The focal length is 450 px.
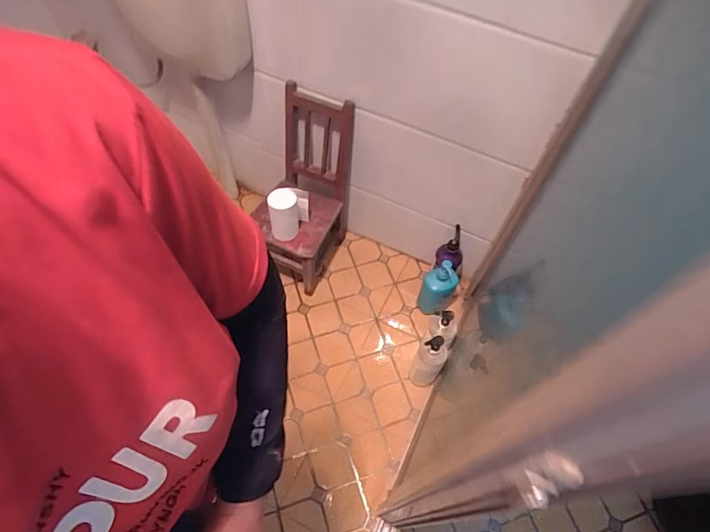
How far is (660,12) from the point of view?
670 millimetres

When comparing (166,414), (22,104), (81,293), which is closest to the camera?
(22,104)

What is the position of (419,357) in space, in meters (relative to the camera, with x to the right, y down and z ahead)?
(0.180, 0.255, 1.244)

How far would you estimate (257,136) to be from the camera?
144.0 centimetres

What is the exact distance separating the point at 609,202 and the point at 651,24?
47.4 centimetres

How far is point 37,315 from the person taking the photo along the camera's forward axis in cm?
19.0

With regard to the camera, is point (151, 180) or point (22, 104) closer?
point (22, 104)

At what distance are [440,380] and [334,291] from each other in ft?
1.486

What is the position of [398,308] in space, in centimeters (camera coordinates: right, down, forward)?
(14.5, 14.1, 149.7)

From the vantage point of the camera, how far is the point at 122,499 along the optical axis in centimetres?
27.3

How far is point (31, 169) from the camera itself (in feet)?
0.585

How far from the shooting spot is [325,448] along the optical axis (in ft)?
4.057

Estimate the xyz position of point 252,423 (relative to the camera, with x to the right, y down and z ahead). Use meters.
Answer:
(-0.091, 0.140, 0.398)

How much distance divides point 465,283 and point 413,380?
1.284 feet

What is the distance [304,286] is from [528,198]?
752 millimetres

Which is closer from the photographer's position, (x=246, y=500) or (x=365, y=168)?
(x=246, y=500)

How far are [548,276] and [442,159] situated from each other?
0.459 meters

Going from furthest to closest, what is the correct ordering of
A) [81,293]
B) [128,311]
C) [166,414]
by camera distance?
[166,414]
[128,311]
[81,293]

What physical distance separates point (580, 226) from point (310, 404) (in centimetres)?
89.2

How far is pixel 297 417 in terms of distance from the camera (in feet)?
4.210

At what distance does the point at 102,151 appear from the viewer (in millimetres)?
192

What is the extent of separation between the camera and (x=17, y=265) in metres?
0.183

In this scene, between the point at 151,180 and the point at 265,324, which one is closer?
the point at 151,180
